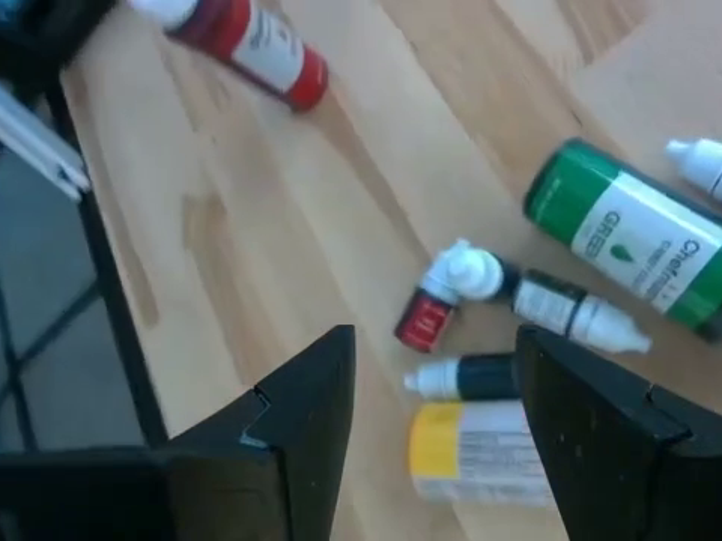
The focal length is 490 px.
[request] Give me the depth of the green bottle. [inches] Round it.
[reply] roughly 6 inches
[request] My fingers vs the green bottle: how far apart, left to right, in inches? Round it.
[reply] right by 3 inches
